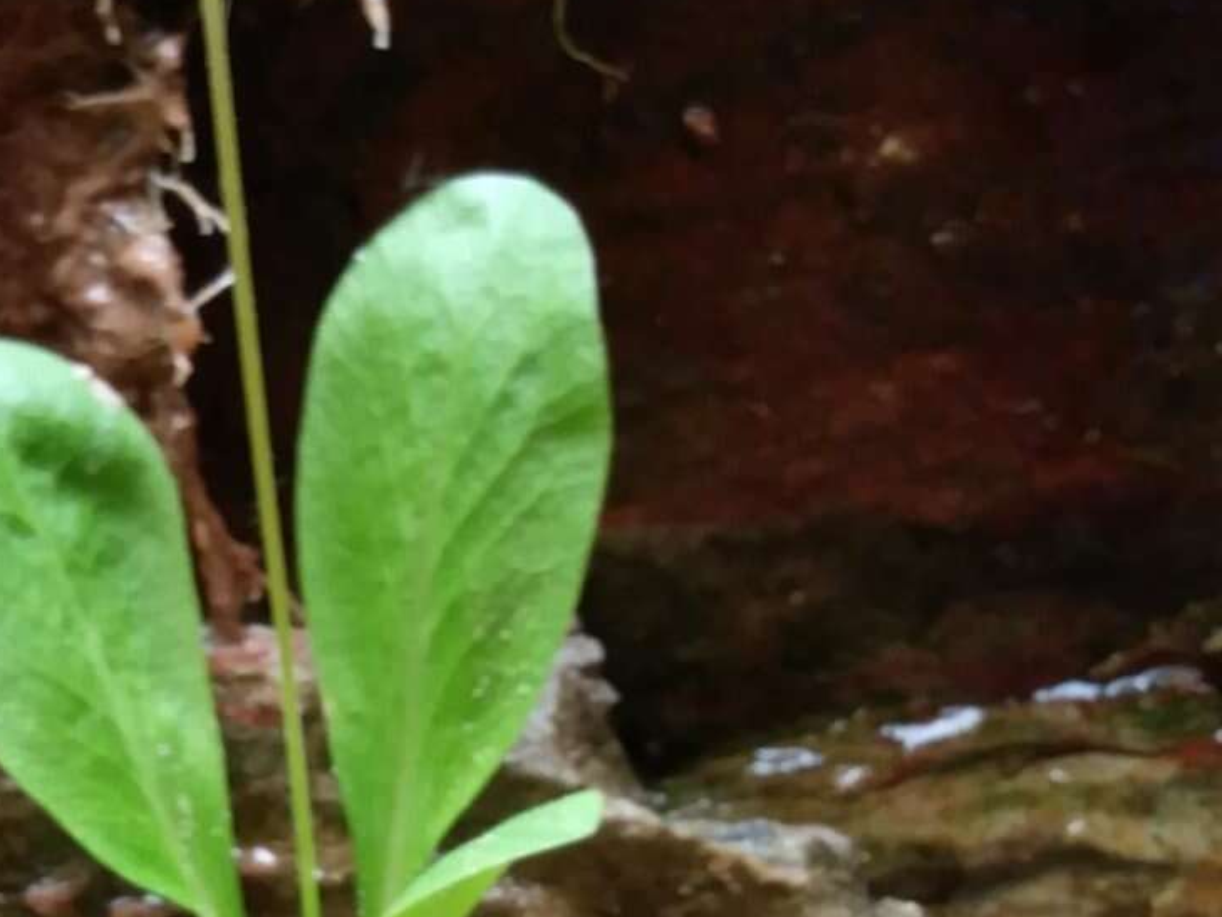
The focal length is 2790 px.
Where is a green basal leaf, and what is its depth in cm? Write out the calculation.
Position in the image: (446, 503)
Edge pixels: (384, 909), (495, 173)
Span in the image = sqrt((495 - 384)^2 + (909 - 173)^2) = 744 px
True span ≈ 5.6 cm
Distance = focal length * true span / span in the image = 2790 * 5.6 / 744 = 21.0 cm
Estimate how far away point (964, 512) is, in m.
0.242
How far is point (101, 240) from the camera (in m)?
0.225
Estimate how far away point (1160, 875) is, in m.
0.237
